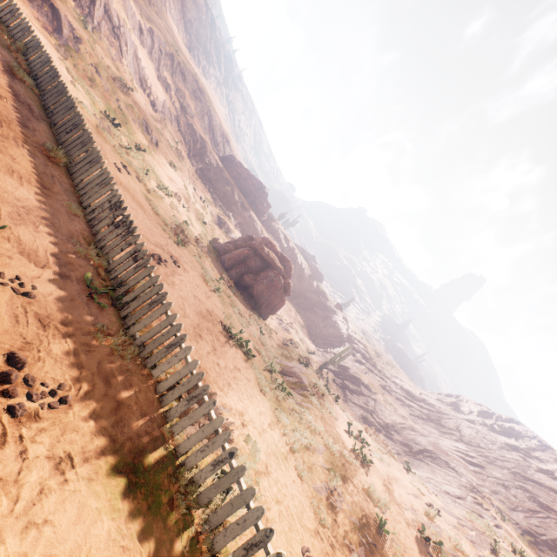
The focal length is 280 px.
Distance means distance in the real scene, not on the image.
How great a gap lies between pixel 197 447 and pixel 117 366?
1.87 m

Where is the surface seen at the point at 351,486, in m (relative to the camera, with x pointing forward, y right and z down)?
(9.26, 2.42, 6.90)

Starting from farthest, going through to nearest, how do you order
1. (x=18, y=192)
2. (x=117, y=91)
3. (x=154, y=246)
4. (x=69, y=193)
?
1. (x=117, y=91)
2. (x=154, y=246)
3. (x=69, y=193)
4. (x=18, y=192)

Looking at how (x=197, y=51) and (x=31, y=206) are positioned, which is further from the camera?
(x=197, y=51)

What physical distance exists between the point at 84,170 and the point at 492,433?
5970 centimetres

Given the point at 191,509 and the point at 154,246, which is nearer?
the point at 191,509

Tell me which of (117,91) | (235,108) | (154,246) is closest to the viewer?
(154,246)

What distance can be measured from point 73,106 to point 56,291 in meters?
7.76

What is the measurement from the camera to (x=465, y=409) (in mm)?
51812

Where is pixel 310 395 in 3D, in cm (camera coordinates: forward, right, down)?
(1331, 152, 560)

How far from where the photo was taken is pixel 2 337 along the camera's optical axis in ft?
10.4

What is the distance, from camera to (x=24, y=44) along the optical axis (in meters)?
10.2

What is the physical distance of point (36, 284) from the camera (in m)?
4.07

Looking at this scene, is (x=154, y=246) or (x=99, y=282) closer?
(x=99, y=282)

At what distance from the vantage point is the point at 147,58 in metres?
35.2

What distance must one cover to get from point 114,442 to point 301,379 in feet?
38.9

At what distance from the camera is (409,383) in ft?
177

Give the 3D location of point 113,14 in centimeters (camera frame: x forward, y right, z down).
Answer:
(2633, -1559, -2497)

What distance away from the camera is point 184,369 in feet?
15.3

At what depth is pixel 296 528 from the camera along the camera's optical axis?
6.02 metres

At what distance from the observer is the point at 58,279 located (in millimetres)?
4574

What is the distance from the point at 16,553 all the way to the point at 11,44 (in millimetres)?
15115

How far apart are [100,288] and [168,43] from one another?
5192cm
